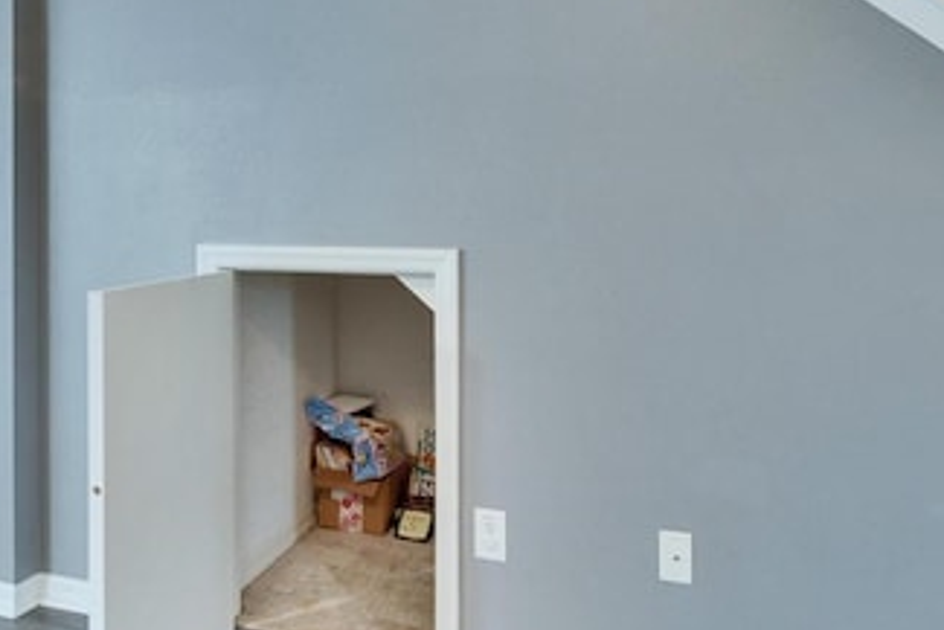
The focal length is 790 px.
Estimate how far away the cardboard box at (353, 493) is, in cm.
301.0
